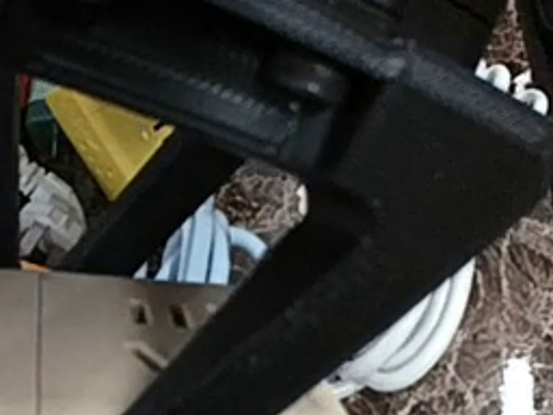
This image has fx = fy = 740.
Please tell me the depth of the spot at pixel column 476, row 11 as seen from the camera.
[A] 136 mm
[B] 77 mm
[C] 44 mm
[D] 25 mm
[B]
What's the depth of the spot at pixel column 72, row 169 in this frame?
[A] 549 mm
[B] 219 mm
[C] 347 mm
[C]
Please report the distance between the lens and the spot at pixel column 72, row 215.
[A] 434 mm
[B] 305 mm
[B]
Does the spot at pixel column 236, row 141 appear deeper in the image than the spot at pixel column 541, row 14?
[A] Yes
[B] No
[B]
